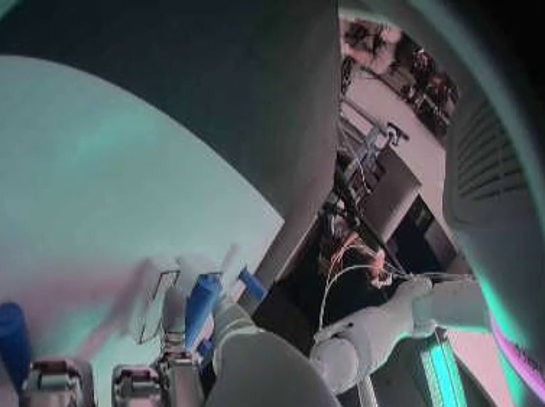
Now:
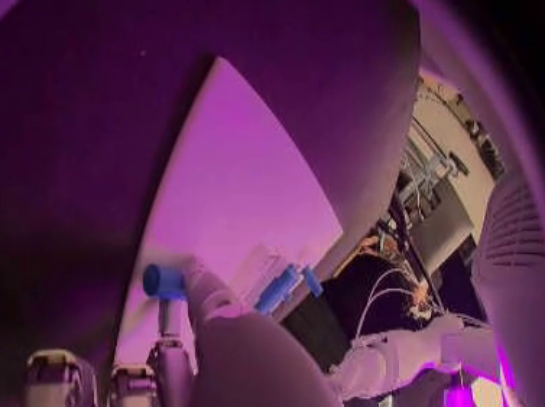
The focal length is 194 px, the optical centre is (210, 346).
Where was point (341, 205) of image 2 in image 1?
[270, 189]
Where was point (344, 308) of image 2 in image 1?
[305, 300]
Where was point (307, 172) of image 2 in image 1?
[185, 144]
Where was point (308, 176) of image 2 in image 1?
[191, 151]
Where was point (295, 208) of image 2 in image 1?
[187, 203]
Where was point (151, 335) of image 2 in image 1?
out of view
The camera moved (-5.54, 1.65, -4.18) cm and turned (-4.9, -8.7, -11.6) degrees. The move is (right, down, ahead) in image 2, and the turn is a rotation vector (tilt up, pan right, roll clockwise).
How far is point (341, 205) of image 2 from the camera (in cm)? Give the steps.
In image 1: (270, 189)
Lens distortion: too large to triangulate
Depth ≈ 19.5 cm
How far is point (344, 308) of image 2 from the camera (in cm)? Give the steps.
In image 1: (305, 300)
Lens distortion: too large to triangulate
Depth ≈ 245.1 cm
